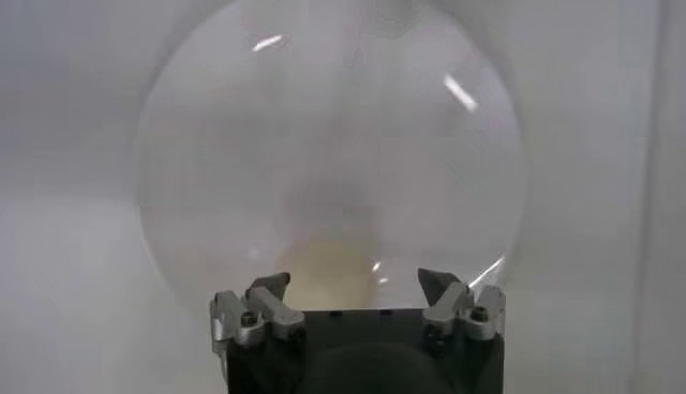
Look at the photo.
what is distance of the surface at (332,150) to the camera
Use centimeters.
~30.7 centimeters
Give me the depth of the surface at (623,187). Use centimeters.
~33.3 centimeters
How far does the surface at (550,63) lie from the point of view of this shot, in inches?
~12.8 inches
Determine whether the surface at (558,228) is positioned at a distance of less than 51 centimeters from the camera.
Yes
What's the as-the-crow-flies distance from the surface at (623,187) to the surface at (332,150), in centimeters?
~27.9 centimeters
